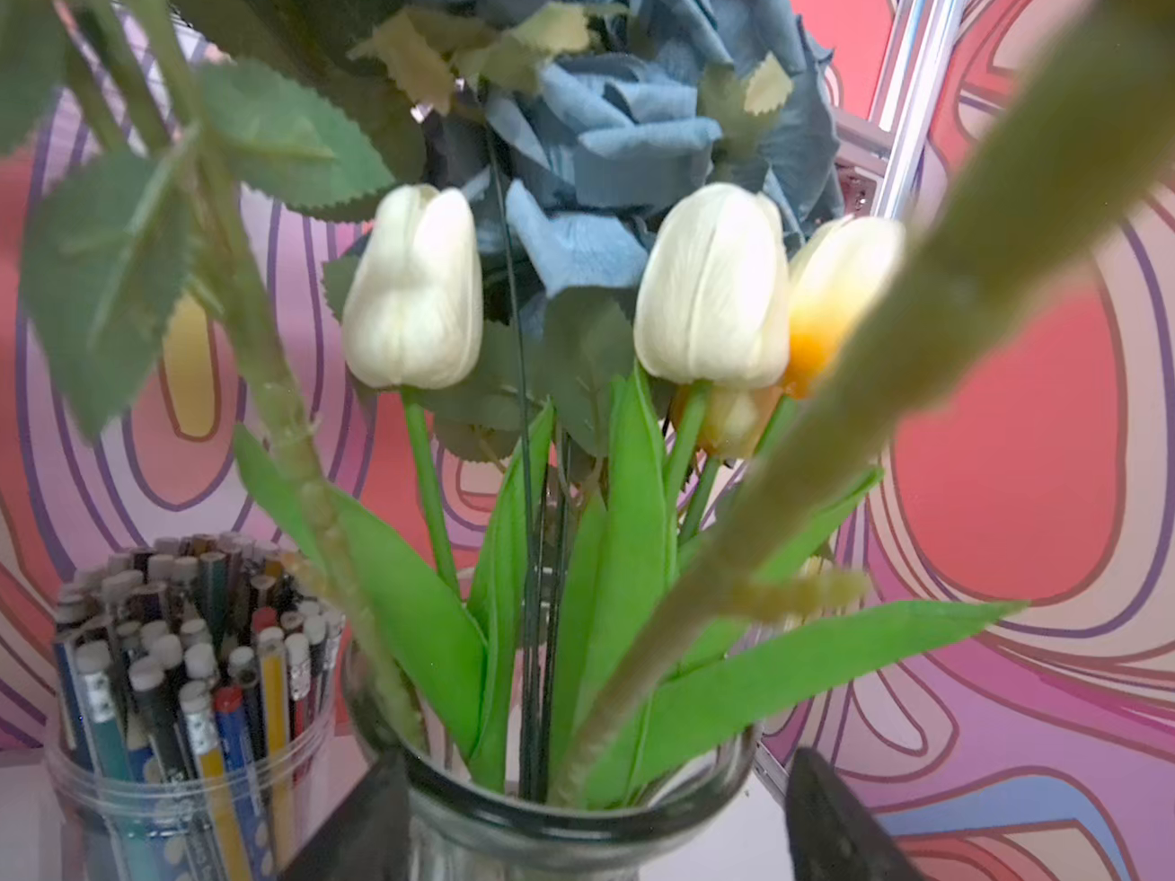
What's the minimum gripper opening that fits around the white tulips?
A: 3.0 centimeters
B: 0.8 centimeters
C: 1.5 centimeters
Answer: A
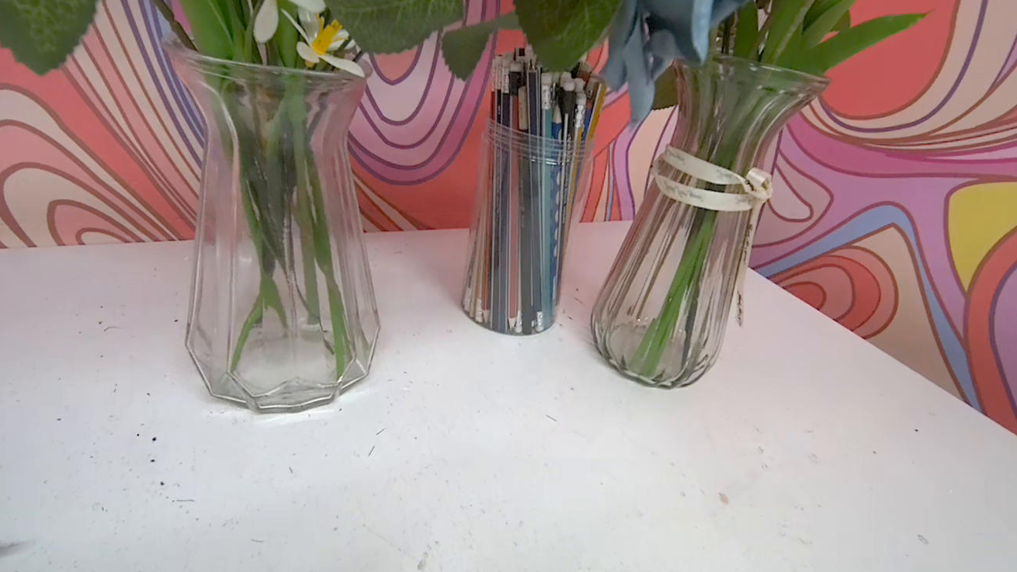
What's the minimum gripper opening that fits around the pencil cup?
A: 2.9 centimeters
B: 7.4 centimeters
C: 4.6 centimeters
Answer: B
